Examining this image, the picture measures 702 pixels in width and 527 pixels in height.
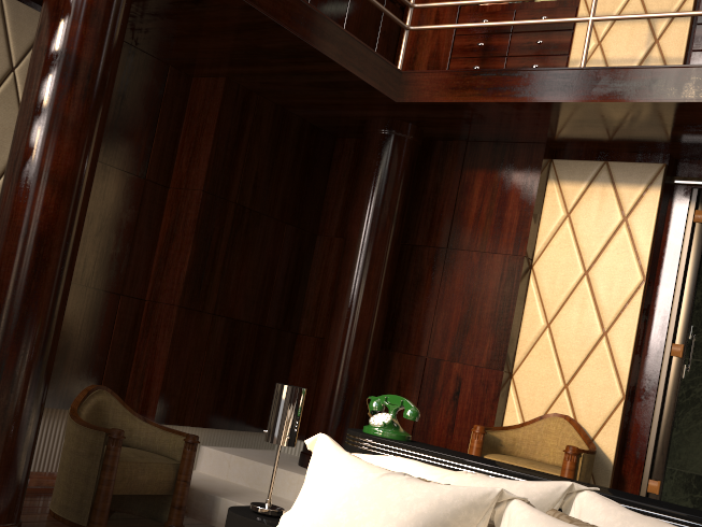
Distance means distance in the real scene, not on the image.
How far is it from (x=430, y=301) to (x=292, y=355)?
3.13 feet

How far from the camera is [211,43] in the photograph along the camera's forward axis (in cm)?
447

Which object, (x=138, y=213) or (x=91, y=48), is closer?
(x=91, y=48)

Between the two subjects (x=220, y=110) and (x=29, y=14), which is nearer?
(x=29, y=14)

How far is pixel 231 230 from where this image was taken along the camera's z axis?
16.8 ft

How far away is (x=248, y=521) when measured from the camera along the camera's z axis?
2721mm

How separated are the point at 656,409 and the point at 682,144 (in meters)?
1.29

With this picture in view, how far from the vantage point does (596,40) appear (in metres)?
5.16

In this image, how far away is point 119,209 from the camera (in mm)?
4758

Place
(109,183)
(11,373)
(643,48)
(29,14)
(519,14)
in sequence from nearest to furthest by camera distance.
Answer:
1. (11,373)
2. (29,14)
3. (109,183)
4. (643,48)
5. (519,14)

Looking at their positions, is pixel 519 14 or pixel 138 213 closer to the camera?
pixel 138 213

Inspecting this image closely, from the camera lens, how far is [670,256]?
4850mm

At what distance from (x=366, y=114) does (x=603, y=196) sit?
51.9 inches

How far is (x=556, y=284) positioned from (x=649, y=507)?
2.68 m

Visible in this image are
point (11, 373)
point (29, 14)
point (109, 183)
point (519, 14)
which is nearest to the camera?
point (11, 373)

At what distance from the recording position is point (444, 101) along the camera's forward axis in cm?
470

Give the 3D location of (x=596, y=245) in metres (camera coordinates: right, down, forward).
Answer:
(1.25, -0.09, 4.92)

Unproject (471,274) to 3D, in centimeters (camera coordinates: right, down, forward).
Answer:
(65, 6, 516)

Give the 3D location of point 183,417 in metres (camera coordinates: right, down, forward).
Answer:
(-0.88, 0.81, 4.95)

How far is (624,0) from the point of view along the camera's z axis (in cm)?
511

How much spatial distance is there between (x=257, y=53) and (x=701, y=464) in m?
3.73

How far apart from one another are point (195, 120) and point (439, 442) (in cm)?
214

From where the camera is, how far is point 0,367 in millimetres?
3215
